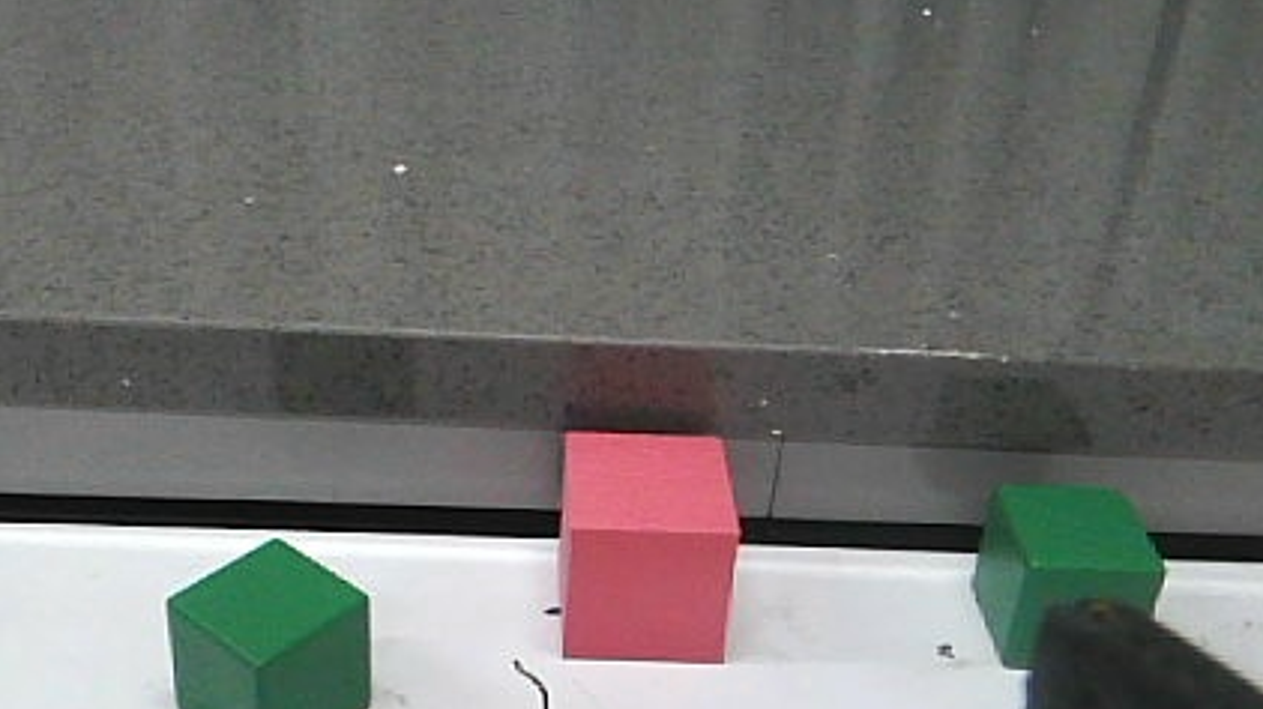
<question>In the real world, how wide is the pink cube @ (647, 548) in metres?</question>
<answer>0.060 m.</answer>
